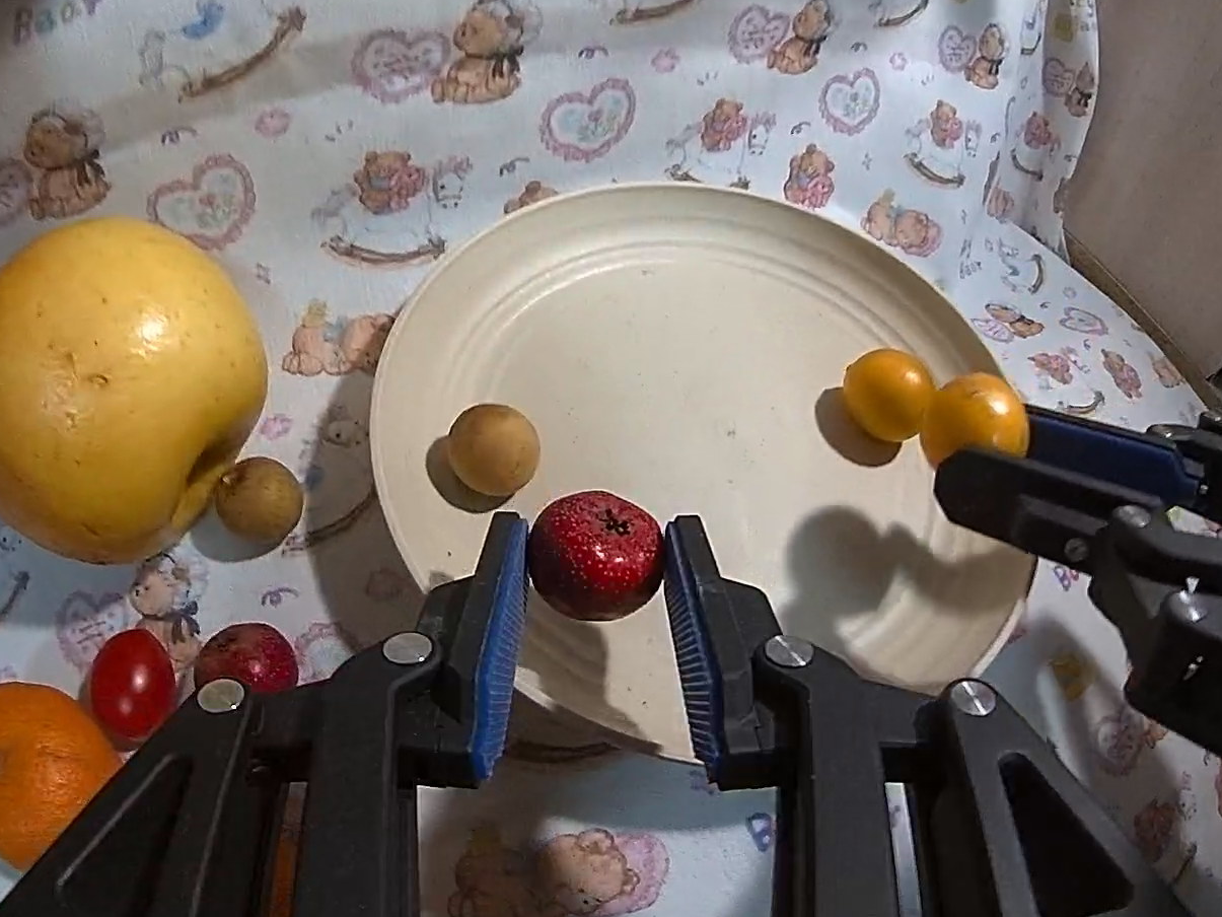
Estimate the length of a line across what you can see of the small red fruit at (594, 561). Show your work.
Real size: about 2.5 cm
Opposite edges: (594, 491), (594, 620)
Apparent size = 620 - 491 = 129 px
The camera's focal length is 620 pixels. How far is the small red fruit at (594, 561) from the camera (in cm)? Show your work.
Distance = focal length * real size / apparent size = 620 * 2.5 / 129 = 12.0 cm
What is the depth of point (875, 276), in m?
0.215
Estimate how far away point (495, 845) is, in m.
0.108
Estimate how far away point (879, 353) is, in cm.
17.5
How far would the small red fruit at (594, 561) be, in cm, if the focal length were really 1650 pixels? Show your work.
Distance = focal length * real size / apparent size = 1650 * 2.5 / 129 = 32.0 cm
